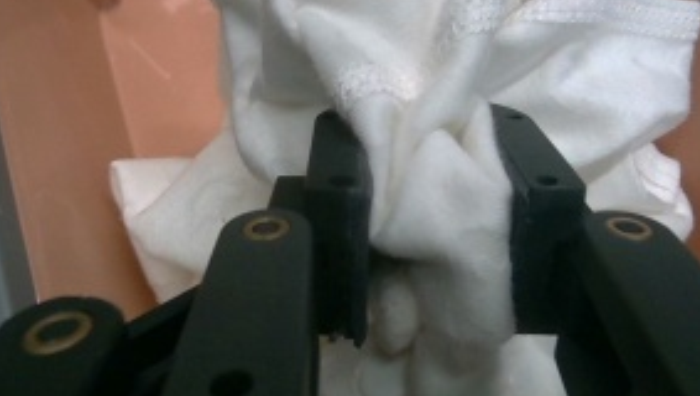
Ranking the spot at (416, 8) and the spot at (206, 112) by depth, the farther comes out as the spot at (206, 112).
The range from the camera to the white cloth at pixel (451, 90) is 10 centimeters.
Looking at the spot at (575, 68) and the spot at (53, 162), what sits nearer the lens is the spot at (575, 68).
